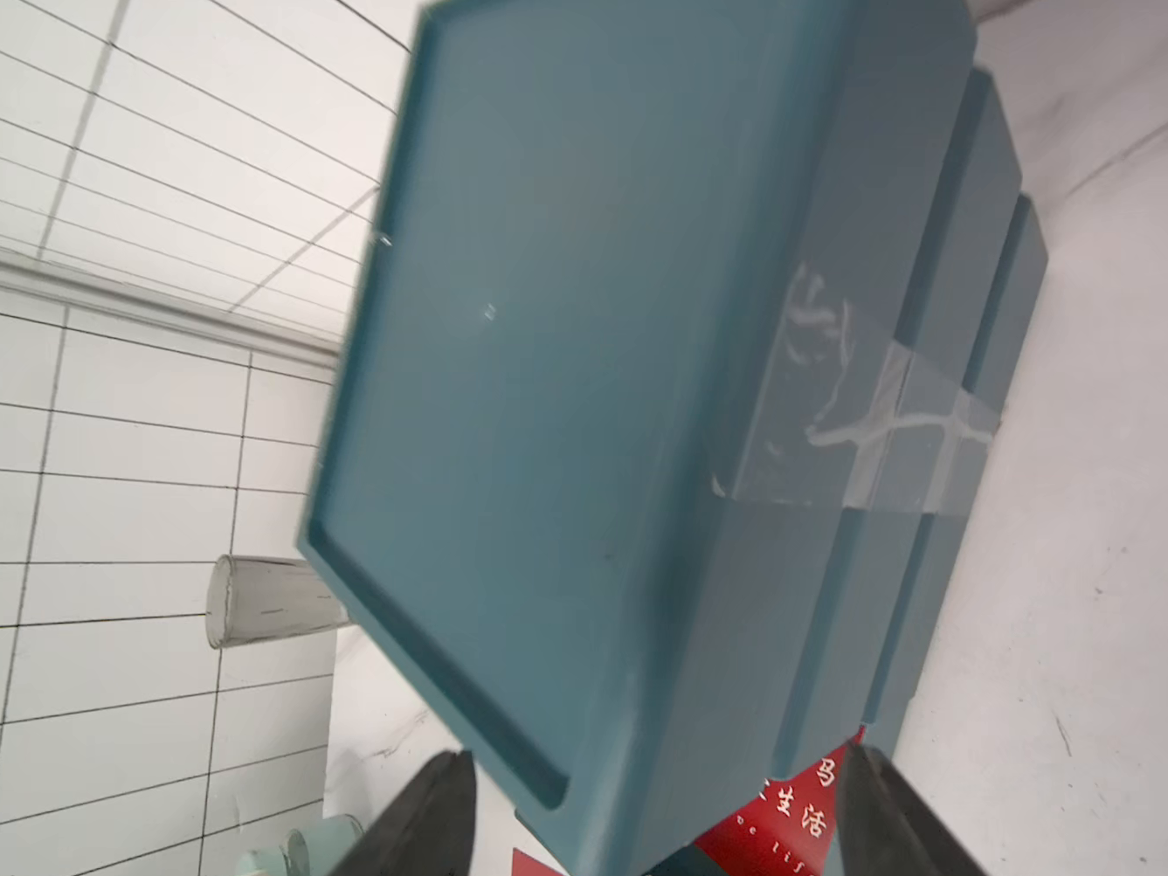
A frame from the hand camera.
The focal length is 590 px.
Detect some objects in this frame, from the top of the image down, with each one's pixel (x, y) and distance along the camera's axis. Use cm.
- teal plastic storage box: [878, 548]; 19.4 cm
- grey cylinder: [250, 599]; 57.3 cm

